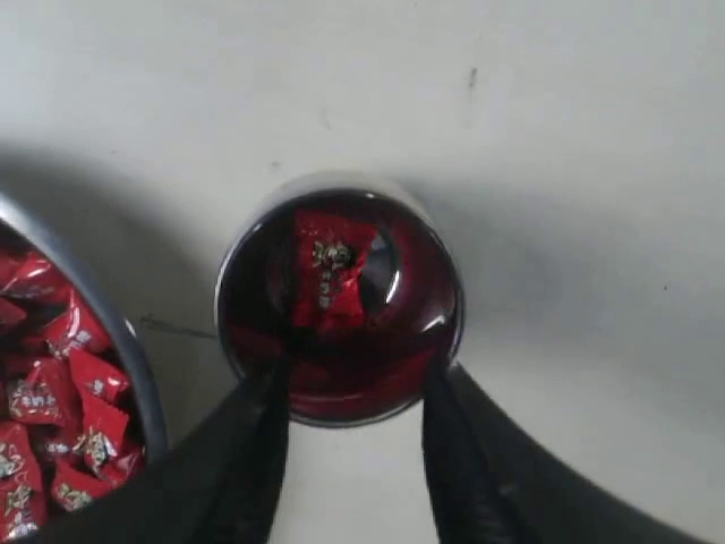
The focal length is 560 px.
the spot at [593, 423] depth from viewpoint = 238 millimeters.
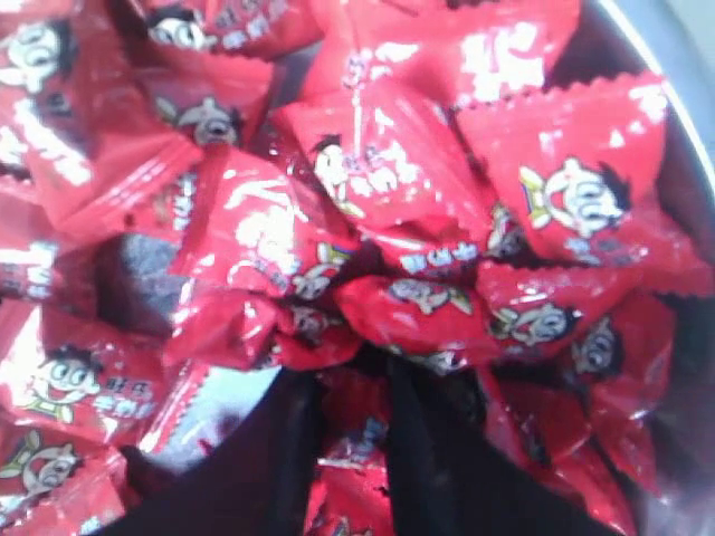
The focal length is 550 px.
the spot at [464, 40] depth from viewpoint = 87 millimeters.
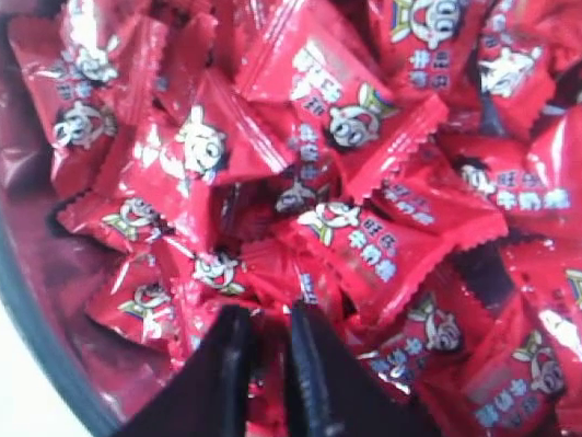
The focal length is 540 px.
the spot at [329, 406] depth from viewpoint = 79 millimeters.
